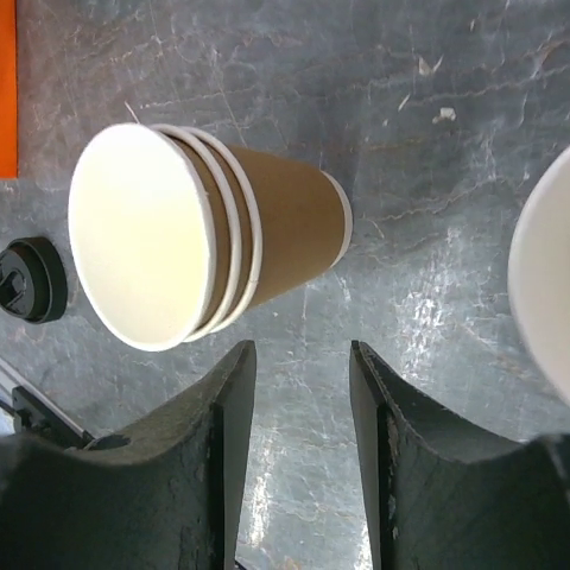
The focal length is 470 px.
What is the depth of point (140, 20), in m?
0.330
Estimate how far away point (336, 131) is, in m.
0.251
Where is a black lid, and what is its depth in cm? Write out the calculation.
Pixel: (30, 287)
Opposite edges: (30, 238), (30, 322)
Span in pixels = 322 - 238 = 84 px
Actual span ≈ 8.5 cm
Depth = focal length * actual span / span in pixels = 470 * 8.5 / 84 = 47.6 cm
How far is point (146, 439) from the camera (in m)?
0.074
